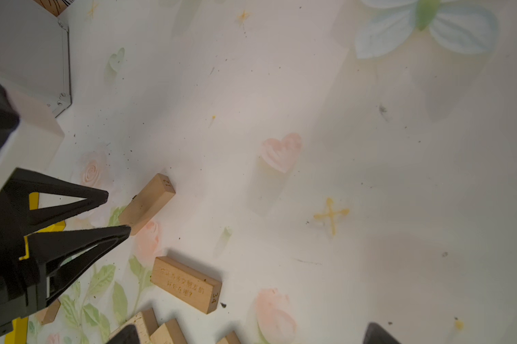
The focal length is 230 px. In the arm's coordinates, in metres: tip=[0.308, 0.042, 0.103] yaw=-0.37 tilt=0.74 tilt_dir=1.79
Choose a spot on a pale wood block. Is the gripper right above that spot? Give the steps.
Pale wood block: pixel (196, 288)
Going straight down, the gripper lands at: (308, 286)
Offset right in the picture ≈ -0.098 m
Offset up in the picture ≈ -0.009 m
Picture right, in the arm's axes = (cos(yaw), sin(yaw)) = (cos(-0.37), sin(-0.37)) = (0.932, -0.362)
Picture up, in the arm's axes = (-sin(yaw), cos(yaw)) = (0.362, 0.932)
Move = offset right * picture right + offset up * picture up = -0.098 * (0.932, -0.362) + (-0.009) * (0.362, 0.932) = (-0.095, 0.027) m
Target = tip + move = (0.308, 0.042) + (-0.095, 0.027) = (0.213, 0.069) m
Length of the move = sqrt((-0.095)^2 + 0.027^2) = 0.099 m
Lined up (within 0.02 m)? 0.099 >= 0.02, so no
